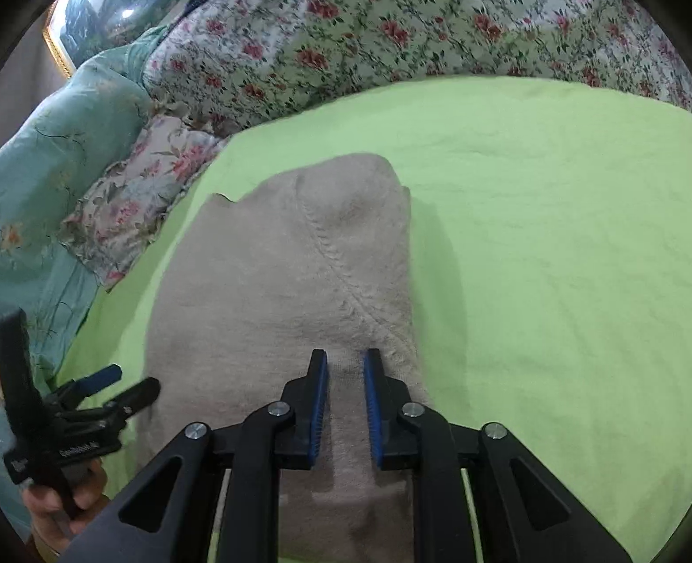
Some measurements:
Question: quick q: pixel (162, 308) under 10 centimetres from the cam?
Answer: Nope

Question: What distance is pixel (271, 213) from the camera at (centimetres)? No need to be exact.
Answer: I'd estimate 21 centimetres.

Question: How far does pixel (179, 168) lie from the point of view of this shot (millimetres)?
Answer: 454 millimetres or so.

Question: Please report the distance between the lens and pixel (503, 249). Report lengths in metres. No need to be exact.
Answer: I'd say 0.17 metres.

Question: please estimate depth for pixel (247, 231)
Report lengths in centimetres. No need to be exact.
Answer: Maybe 21 centimetres.

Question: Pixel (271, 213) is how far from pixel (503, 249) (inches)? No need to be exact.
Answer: It's about 7 inches.

